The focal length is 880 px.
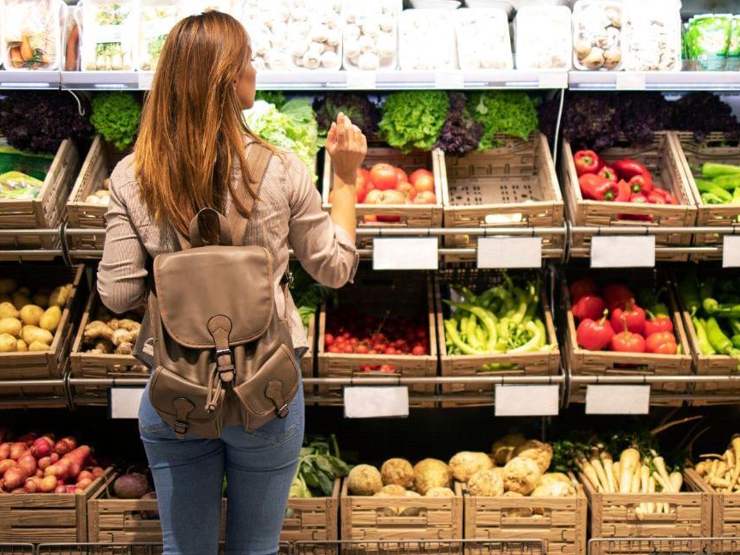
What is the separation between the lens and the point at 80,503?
10.3 feet

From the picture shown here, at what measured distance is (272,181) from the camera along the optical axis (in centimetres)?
202

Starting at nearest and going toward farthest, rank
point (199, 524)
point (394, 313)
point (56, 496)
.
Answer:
point (199, 524)
point (56, 496)
point (394, 313)

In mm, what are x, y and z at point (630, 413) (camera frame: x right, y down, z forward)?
(1049, 549, 3537)

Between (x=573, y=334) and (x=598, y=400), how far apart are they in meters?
0.26

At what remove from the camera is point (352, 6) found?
3331mm

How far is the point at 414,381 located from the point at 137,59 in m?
1.59

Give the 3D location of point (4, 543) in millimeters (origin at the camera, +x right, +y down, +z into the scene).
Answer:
(-1288, 938, 3141)

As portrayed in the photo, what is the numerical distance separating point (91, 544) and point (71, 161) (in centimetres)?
145

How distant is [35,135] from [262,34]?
97cm

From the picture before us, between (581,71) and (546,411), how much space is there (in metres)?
1.25

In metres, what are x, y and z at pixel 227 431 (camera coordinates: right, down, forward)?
(-0.33, 0.36, 2.08)

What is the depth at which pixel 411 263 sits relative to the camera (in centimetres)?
318

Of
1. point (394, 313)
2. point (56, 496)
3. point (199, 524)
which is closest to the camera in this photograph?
point (199, 524)

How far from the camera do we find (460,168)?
3.70 m

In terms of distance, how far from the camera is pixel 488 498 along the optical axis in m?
3.12

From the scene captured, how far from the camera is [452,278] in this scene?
381cm

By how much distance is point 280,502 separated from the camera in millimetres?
2215

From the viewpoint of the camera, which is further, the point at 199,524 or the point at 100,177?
the point at 100,177

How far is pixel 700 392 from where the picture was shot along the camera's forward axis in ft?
10.8

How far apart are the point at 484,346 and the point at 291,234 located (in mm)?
1483

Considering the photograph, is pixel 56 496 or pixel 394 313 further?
pixel 394 313
